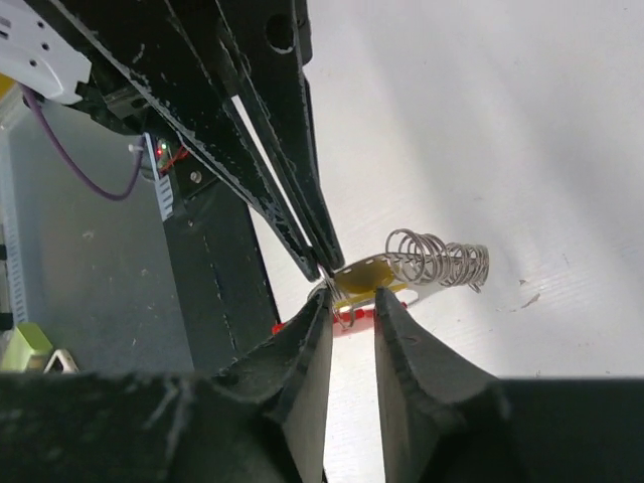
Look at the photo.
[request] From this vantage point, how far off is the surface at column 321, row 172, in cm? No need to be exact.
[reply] 45 cm
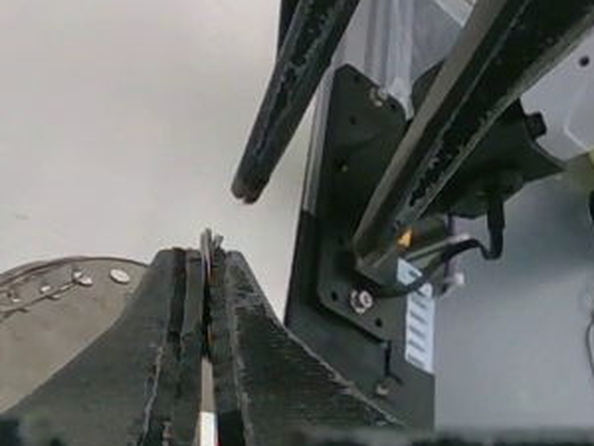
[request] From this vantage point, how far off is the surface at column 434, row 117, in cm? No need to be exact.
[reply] 14 cm
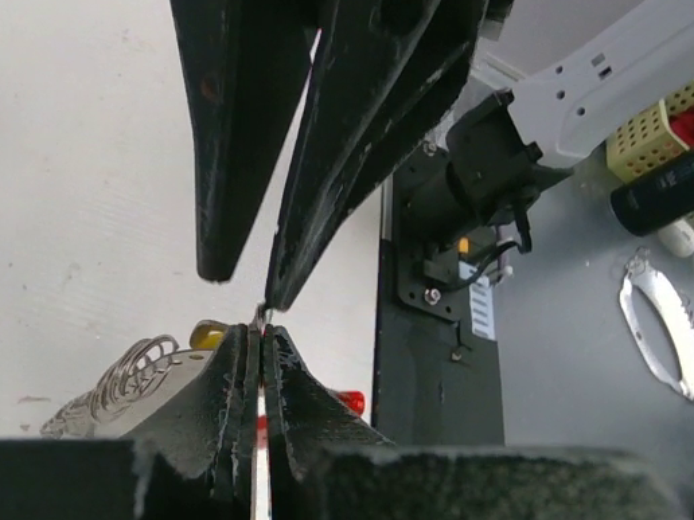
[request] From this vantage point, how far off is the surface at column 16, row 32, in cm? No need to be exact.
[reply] 41 cm
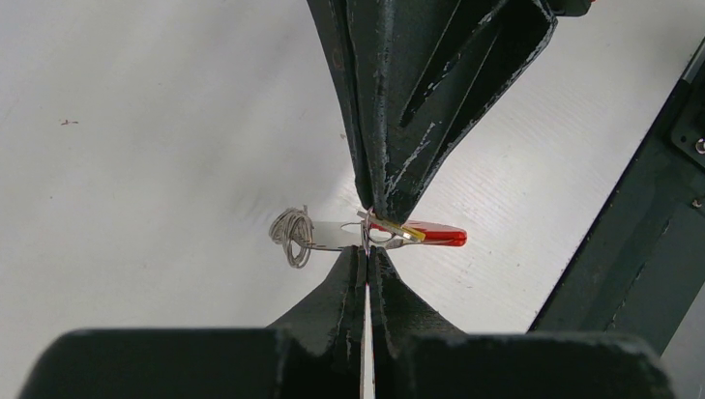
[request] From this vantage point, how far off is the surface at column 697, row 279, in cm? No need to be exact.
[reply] 39 cm
